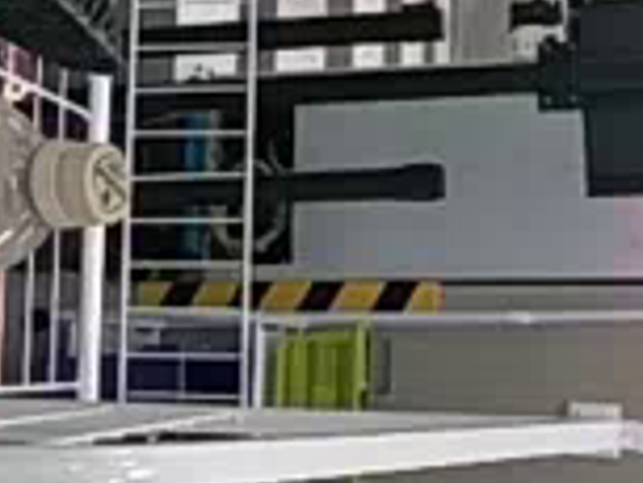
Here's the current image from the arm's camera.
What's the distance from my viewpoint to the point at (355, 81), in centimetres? 150.5 cm
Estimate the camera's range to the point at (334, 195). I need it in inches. 70.4 in
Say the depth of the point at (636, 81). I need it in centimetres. 135.8 cm
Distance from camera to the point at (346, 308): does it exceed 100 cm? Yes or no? Yes
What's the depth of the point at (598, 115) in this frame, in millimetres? 1423 mm
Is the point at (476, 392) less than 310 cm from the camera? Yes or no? Yes
